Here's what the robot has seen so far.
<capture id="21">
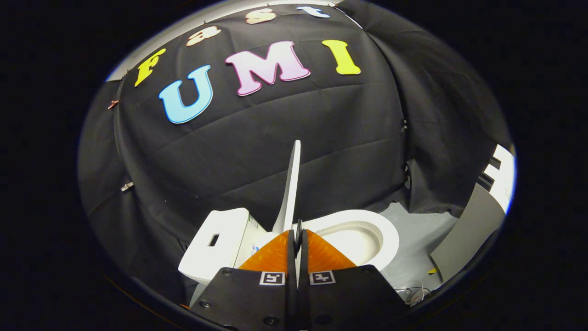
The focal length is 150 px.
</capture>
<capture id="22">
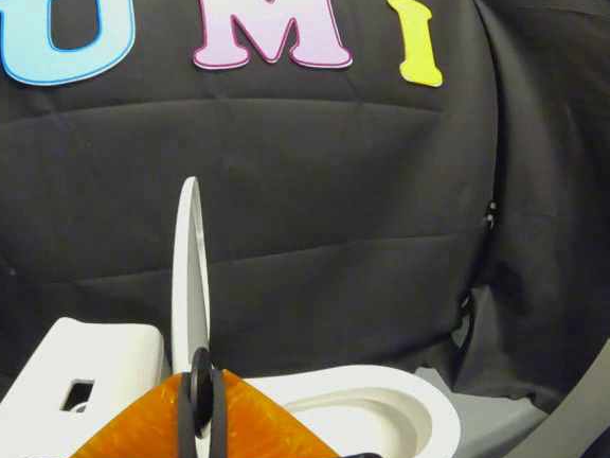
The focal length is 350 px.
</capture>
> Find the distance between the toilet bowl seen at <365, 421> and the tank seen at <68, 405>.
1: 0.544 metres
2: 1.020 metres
1
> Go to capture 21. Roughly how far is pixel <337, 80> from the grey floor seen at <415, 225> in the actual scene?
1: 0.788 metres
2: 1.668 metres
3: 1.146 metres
3
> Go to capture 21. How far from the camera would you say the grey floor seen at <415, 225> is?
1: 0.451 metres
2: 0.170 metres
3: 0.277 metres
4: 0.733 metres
4
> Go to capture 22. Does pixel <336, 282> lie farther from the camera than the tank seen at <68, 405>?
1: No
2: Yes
2
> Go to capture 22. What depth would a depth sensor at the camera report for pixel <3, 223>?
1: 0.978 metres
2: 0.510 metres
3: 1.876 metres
2
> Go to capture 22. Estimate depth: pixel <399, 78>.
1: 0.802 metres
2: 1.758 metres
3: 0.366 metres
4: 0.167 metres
1
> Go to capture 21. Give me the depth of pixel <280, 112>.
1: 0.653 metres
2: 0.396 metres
1
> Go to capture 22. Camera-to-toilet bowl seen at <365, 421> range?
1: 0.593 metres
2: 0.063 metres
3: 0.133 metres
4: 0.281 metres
1
